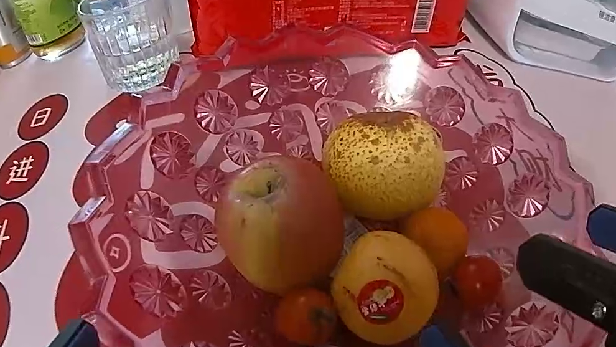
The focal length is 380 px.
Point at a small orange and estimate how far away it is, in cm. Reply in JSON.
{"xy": [435, 230], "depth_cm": 18.5}
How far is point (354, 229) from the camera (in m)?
0.227
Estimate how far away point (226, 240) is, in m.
0.180
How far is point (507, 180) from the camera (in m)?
0.203
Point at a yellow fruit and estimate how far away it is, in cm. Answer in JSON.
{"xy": [383, 160], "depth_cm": 18.8}
